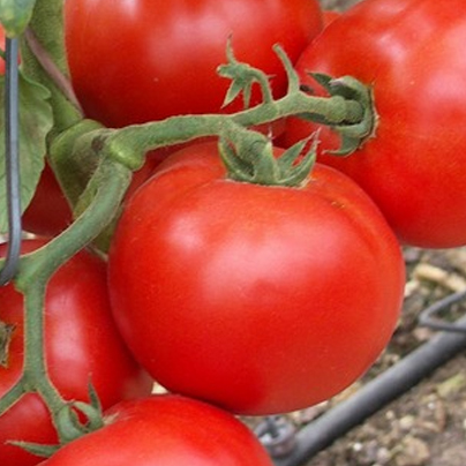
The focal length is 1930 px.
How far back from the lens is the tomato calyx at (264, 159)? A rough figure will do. 21 inches.
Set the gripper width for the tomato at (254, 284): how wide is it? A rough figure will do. 3 inches.
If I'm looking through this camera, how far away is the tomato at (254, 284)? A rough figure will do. 20 inches.
